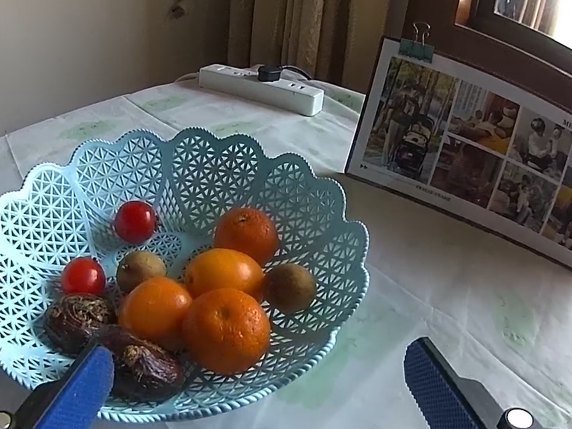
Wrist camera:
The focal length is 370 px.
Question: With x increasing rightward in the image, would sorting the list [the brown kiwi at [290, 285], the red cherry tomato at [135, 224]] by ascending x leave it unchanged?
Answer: no

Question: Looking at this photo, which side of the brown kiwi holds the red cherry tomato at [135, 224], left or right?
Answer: left

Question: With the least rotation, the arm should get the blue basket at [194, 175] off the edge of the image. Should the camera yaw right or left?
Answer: right

